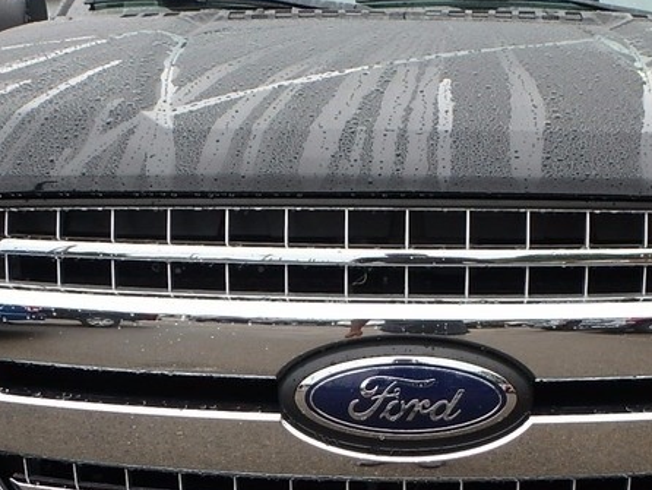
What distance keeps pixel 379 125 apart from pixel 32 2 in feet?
6.32

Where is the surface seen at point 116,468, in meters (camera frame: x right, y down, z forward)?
(-0.31, 0.33, 1.42)

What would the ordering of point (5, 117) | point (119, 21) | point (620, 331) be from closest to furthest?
point (620, 331) < point (5, 117) < point (119, 21)

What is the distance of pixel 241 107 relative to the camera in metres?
1.45

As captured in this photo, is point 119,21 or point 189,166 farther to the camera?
point 119,21

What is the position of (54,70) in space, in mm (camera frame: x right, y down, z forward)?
(-459, -293, 1724)

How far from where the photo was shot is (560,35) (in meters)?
1.95

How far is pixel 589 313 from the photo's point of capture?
1.27 m

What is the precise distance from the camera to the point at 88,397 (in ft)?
4.51

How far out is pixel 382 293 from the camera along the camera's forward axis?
4.27 feet

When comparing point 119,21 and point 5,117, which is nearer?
point 5,117

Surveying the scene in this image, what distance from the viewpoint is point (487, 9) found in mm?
2330

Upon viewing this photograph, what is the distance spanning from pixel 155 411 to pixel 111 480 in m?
0.16

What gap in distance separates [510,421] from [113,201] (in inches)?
24.1

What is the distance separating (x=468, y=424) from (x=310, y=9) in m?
1.34

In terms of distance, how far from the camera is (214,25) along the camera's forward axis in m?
2.12

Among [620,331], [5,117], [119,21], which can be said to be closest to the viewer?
[620,331]

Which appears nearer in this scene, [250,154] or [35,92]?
[250,154]

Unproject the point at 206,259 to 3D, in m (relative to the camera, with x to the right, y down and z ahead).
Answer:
(-0.16, 0.02, 1.30)

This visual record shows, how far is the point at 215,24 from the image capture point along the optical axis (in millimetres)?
2141

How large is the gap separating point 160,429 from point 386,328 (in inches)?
13.9

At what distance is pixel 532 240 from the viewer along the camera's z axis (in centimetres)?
129

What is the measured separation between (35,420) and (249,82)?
606 mm
